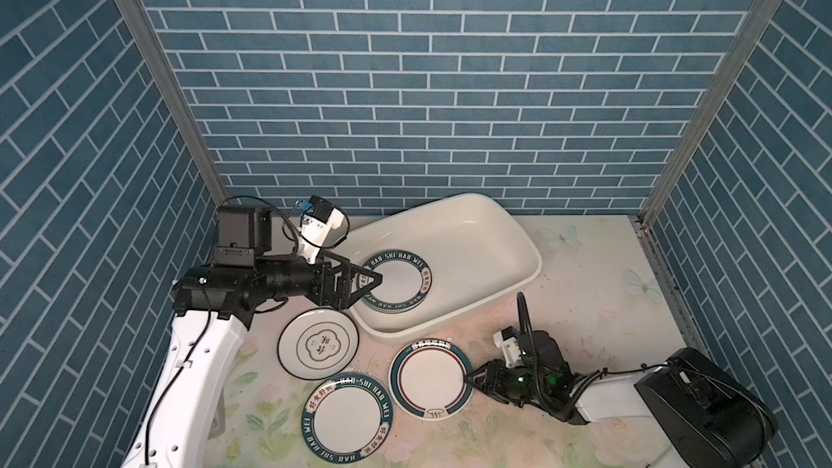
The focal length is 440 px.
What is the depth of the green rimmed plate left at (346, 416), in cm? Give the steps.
Edge pixels: (315, 385), (378, 448)
Physical size ≈ 18.0 cm
Size in pixels = √((378 − 315)² + (448 − 385)²) = 89 px
Depth = focal length × physical size / size in pixels = 440 × 18.0 / 89 = 89.0 cm
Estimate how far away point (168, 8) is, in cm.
84.2
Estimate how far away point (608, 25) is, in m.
0.872
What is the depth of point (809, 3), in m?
0.759
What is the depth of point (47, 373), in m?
0.651
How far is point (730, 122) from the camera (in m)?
0.950
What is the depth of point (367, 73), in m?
0.943
